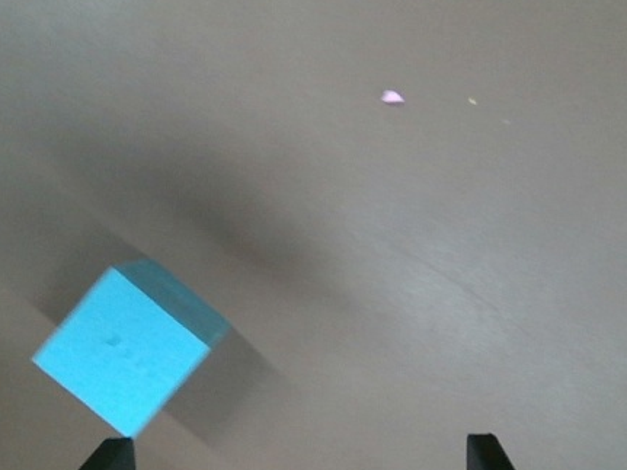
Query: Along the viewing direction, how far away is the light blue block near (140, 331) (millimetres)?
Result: Looks like 263 mm.
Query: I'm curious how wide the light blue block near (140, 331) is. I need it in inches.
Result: I'd estimate 2.4 in.
